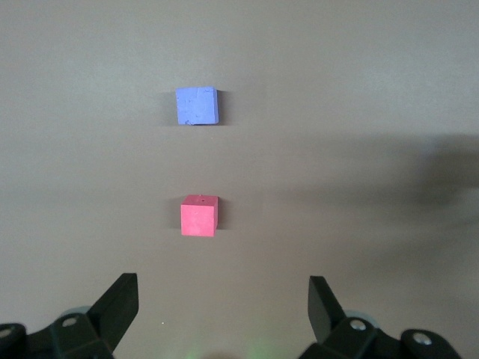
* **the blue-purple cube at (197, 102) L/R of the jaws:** left
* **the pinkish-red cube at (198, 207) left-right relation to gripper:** left
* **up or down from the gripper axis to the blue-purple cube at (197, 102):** up
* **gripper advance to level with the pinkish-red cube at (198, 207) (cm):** 35.4
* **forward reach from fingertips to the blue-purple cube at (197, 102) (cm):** 32.6
